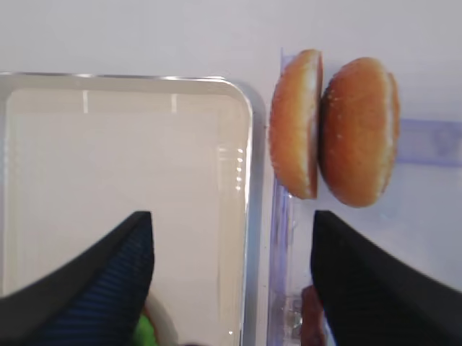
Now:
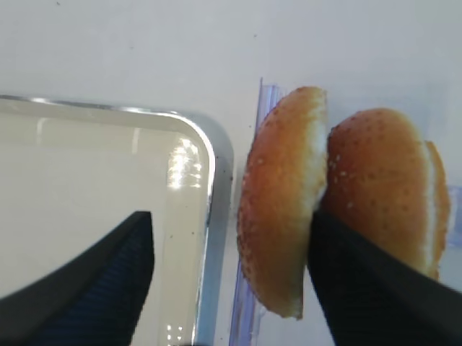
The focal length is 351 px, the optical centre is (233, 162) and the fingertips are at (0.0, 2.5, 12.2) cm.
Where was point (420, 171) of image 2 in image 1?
[380, 89]
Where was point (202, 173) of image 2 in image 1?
[244, 124]
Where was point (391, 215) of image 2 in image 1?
[363, 116]
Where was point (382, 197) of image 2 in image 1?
[357, 107]
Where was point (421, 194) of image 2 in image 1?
[381, 102]
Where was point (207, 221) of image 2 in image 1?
[249, 158]
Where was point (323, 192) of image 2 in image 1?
[314, 111]
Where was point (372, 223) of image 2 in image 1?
[353, 124]
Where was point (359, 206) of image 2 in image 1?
[344, 116]
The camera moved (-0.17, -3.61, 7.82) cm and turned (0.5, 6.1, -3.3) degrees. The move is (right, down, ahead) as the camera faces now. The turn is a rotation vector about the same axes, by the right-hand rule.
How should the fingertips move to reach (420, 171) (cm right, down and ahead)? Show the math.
In image 1: (380, 89)
Lens distortion: small
With the camera's turn undone = (380, 89) rotated by (-0.5, -6.1, 3.3) degrees = (341, 102)
Shift in x = 341 - 420 = -79 px
Pixels from centre = 341 - 233 = 108 px
Depth = (focal length * move right - pixels from centre * move ahead) / shift = (351 * (-0.17) - 108 * 7.82) / (-79) = (-59.67 - 844.56) / (-79) = -904.23 / (-79) = 11.4 cm
Right of the camera = (x - centre x) * depth / focal length = (420 - 233) * 11.4 / 351 = 6.1 cm
Down from the camera = (y - centre y) * depth / focal length = (171 - 162) * 11.4 / 351 = 0.3 cm
From the fingertips = (right, down, depth) - fingertips = (6.1, 0.3, 11.4) - (0.0, 2.5, 12.2) = (6.1, -2.2, -0.8) cm
Between the fingers? no
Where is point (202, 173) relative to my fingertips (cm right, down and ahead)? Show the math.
In image 1: (244, 124)
Lens distortion: small
With the camera's turn undone = (244, 124) rotated by (-0.5, -6.1, 3.3) degrees = (209, 127)
Shift in y = 127 - 173 = -46 px
Pixels from centre = 127 - 162 = -35 px
Depth = (focal length * move down - pixels from centre * move ahead) / shift = (351 * (-3.61) - (-35) * 7.82) / (-46) = (-1267.11 - (-273.7)) / (-46) = -993.41 / (-46) = 21.6 cm
Right of the camera = (x - centre x) * depth / focal length = (202 - 233) * 21.6 / 351 = -1.9 cm
Down from the camera = (y - centre y) * depth / focal length = (173 - 162) * 21.6 / 351 = 0.7 cm
From the fingertips = (right, down, depth) - fingertips = (-1.9, 0.7, 21.6) - (0.0, 2.5, 12.2) = (-1.9, -1.8, 9.4) cm
Between the fingers? no
